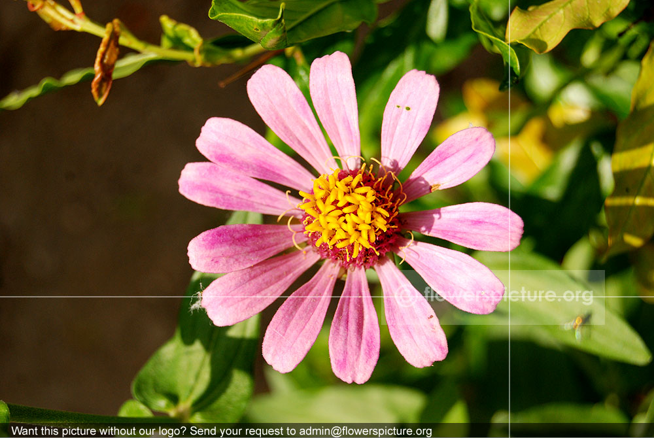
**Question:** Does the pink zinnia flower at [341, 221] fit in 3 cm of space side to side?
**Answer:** No

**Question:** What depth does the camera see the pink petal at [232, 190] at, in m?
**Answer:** 0.135 m

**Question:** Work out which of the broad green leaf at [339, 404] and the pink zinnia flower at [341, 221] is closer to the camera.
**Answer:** The pink zinnia flower

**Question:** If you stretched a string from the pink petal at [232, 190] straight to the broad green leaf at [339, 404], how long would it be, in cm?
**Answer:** 7.1 cm

